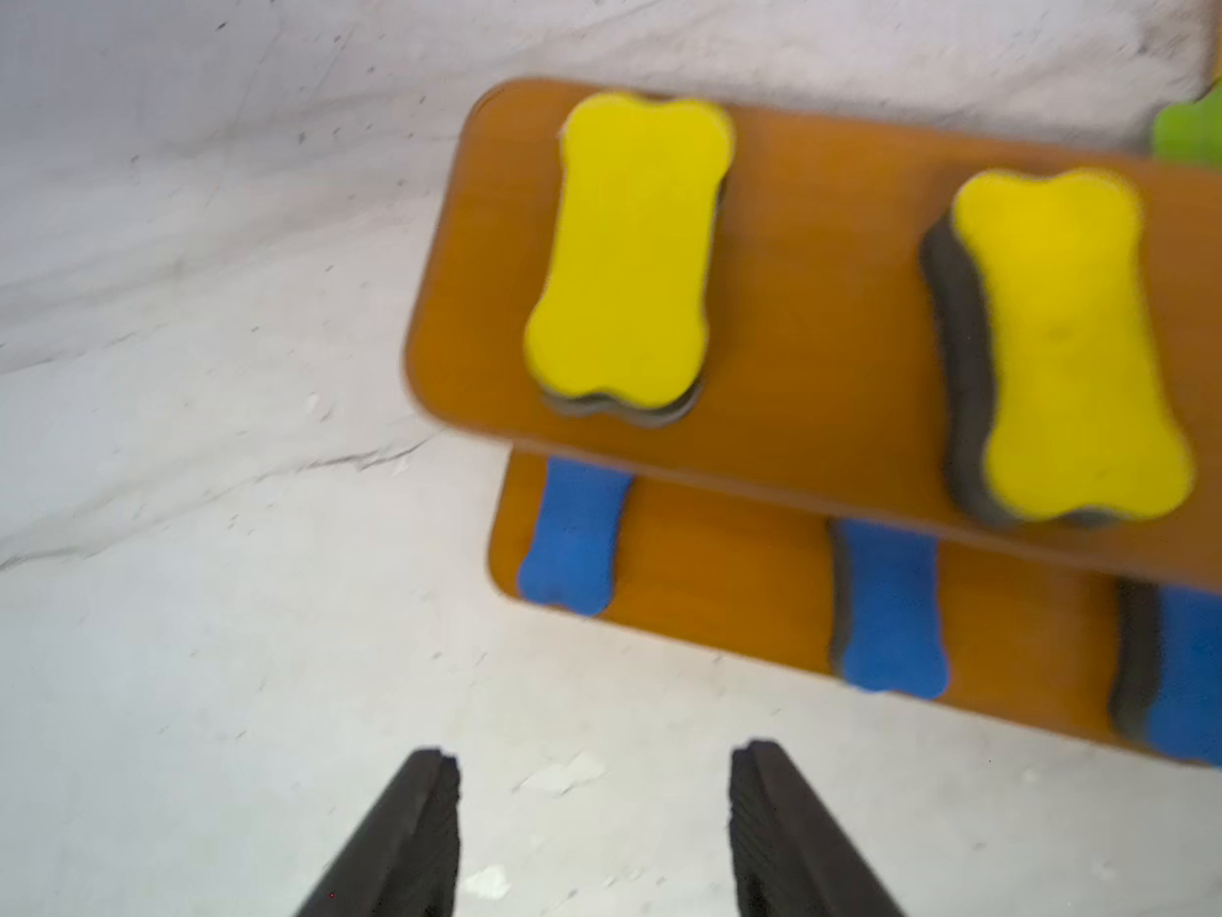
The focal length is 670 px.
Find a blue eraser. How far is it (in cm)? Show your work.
Pixel: (575, 532)
Opposite edges: (535, 529), (616, 546)
Size in pixels = √((616 − 535)² + (546 − 529)²) = 83 px
Actual size ≈ 3.3 cm
Distance from the camera = focal length × actual size / size in pixels = 670 × 3.3 / 83 = 26.6 cm
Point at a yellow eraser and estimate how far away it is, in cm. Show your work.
Pixel: (615, 326)
Opposite edges: (606, 397), (650, 102)
Size in pixels = √((650 − 606)² + (397 − 102)²) = 298 px
Actual size ≈ 6.9 cm
Distance from the camera = focal length × actual size / size in pixels = 670 × 6.9 / 298 = 15.5 cm
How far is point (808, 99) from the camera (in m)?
0.346
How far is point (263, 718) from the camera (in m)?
0.288
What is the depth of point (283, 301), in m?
0.340
